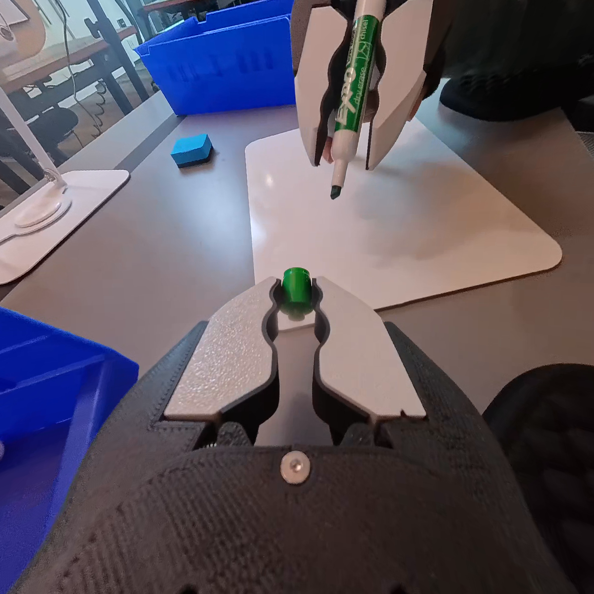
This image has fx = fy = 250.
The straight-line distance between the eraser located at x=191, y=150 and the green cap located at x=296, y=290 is 0.332m.
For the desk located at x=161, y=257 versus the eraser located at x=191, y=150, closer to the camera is the desk.
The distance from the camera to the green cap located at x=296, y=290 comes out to 0.131m.
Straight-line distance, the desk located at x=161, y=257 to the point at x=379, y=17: 0.257m.
